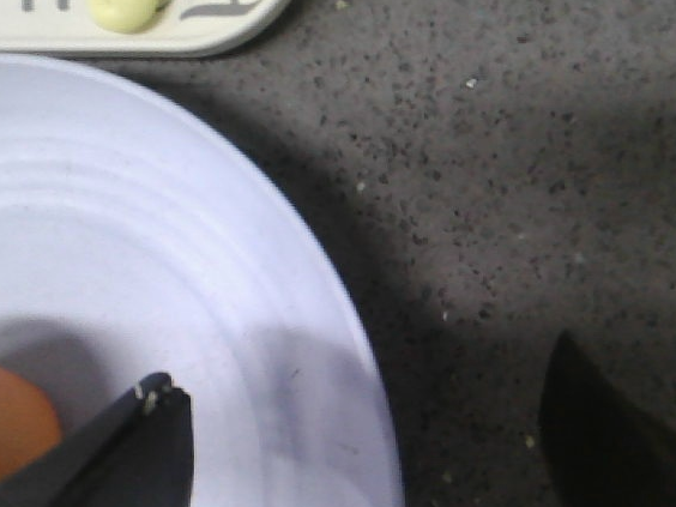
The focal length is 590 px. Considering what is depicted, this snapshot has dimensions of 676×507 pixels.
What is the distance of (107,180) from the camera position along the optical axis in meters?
0.162

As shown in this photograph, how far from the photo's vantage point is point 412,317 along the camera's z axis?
0.154m

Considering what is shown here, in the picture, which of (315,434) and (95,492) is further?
(315,434)

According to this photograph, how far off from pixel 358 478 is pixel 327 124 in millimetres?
92

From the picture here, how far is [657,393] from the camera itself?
0.141 m

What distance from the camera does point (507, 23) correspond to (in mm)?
157

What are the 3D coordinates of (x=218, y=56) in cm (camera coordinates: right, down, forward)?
(-3.4, -5.7, 17.1)

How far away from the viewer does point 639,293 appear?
14.4cm

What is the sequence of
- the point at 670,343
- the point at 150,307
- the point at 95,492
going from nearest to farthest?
the point at 95,492 → the point at 670,343 → the point at 150,307

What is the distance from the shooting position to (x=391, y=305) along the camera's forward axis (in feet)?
0.509

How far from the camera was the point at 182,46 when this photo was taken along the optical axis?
0.158m

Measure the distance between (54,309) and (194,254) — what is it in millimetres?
47

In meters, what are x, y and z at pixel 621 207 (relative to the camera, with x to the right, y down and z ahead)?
(0.071, -0.011, 0.147)

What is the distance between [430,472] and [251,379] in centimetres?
5.1

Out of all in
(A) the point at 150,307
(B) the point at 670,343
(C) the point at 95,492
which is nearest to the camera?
(C) the point at 95,492

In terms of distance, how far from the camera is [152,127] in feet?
0.467

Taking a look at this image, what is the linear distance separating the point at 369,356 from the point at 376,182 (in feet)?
0.181

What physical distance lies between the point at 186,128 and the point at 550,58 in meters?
0.095

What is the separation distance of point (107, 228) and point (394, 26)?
0.319 feet

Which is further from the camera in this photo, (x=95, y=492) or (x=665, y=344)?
(x=665, y=344)

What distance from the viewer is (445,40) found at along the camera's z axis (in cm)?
16.0

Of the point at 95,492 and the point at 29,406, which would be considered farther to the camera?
the point at 29,406

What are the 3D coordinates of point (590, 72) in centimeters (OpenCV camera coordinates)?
(6.5, -4.7, 15.2)
